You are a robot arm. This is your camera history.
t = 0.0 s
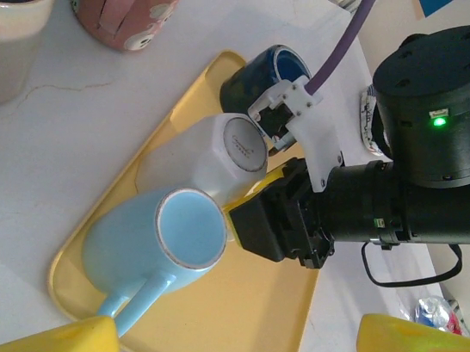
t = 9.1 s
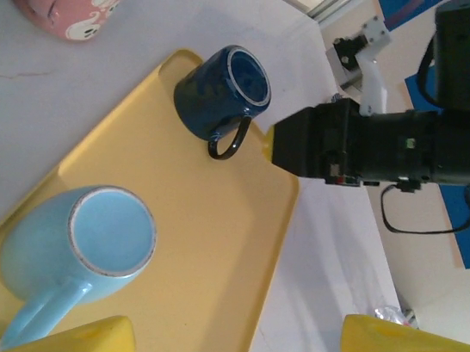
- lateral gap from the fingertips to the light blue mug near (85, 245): left 9 cm
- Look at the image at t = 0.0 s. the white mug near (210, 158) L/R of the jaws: left
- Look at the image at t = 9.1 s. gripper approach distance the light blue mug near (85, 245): 9 cm
